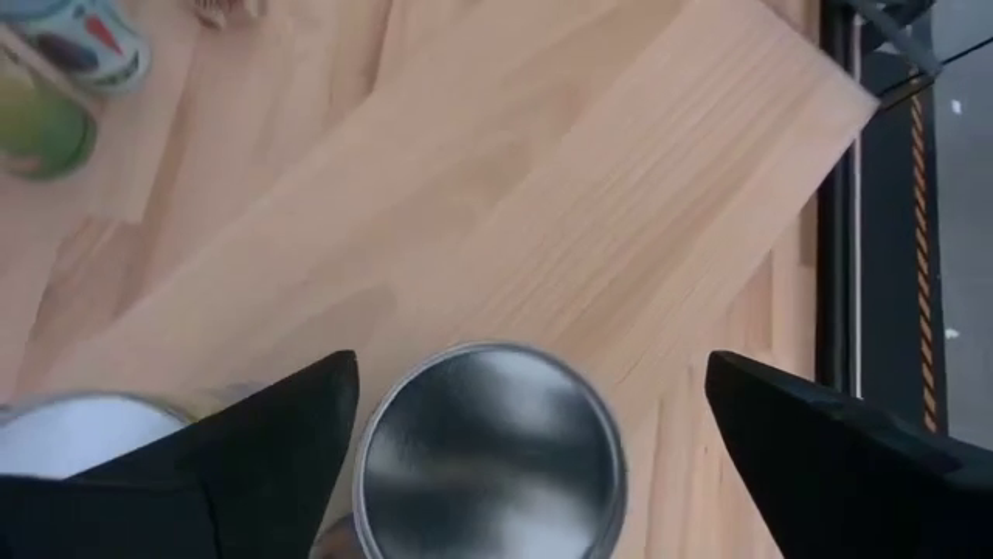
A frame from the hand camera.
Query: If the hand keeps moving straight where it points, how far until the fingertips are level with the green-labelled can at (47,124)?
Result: Looks like 9.5 inches.
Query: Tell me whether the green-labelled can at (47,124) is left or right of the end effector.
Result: The answer is left.
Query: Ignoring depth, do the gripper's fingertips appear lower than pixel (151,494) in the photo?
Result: No.
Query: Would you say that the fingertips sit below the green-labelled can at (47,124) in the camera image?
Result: Yes.
